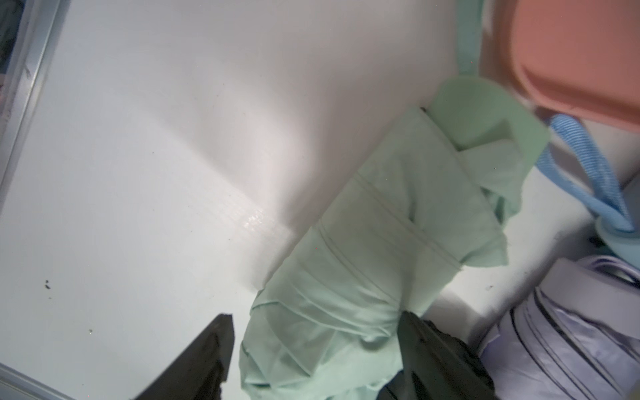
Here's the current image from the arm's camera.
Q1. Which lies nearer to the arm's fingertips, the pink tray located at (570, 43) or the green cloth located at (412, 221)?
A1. the green cloth

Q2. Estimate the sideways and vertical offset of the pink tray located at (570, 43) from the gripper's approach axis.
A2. 11.6 cm to the right; 10.0 cm up

